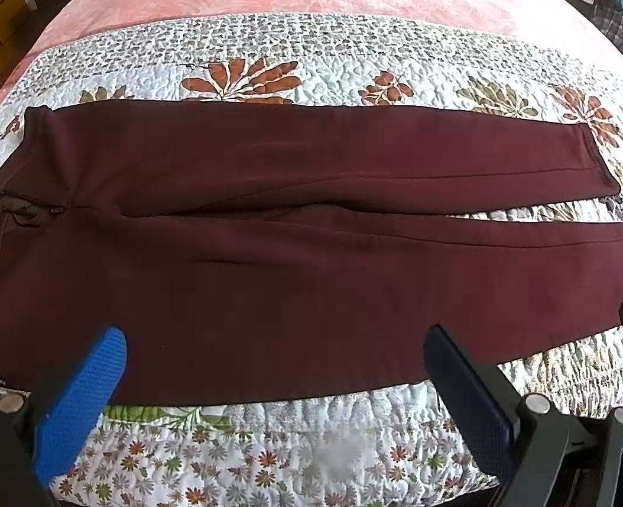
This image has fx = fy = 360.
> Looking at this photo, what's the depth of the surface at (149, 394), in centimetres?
~25.6 cm
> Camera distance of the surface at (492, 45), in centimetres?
~55.7 cm
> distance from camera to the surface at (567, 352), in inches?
~11.7 in
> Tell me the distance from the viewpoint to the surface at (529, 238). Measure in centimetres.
~35.0 cm
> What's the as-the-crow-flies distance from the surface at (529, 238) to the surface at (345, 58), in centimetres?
~35.9 cm
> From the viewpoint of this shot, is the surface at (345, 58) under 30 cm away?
no
